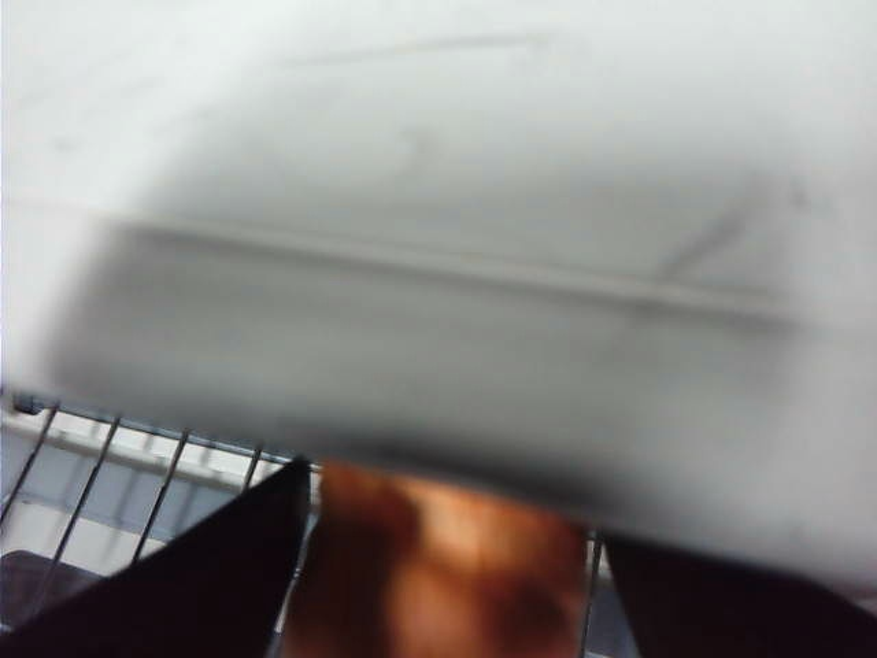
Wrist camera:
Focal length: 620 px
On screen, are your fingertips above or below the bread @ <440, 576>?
above
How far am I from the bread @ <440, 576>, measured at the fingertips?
around 2.2 centimeters
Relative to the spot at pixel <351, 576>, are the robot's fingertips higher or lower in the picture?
higher
